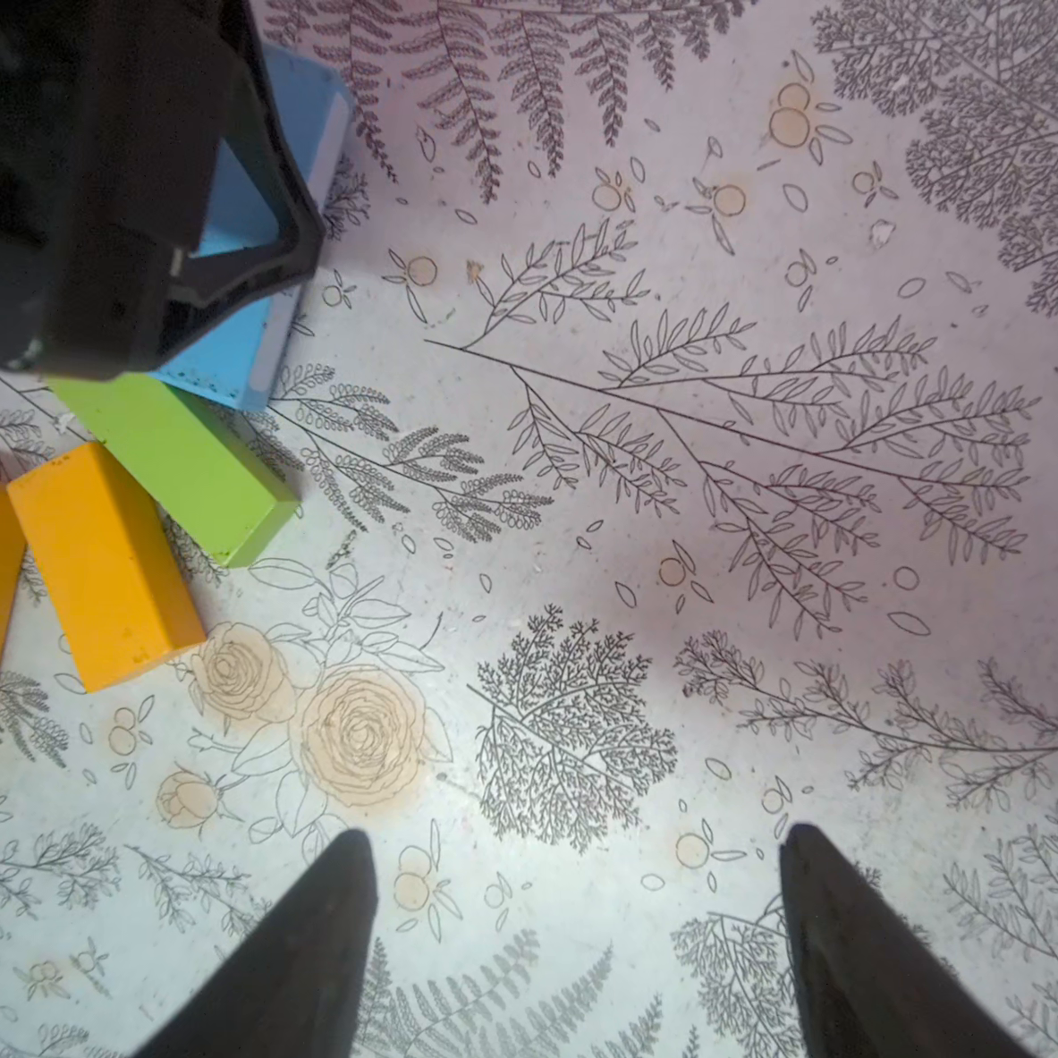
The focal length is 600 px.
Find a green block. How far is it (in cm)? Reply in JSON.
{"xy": [158, 430], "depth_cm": 16.7}
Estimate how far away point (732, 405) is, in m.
0.167
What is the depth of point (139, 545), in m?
0.170
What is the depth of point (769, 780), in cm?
16.6
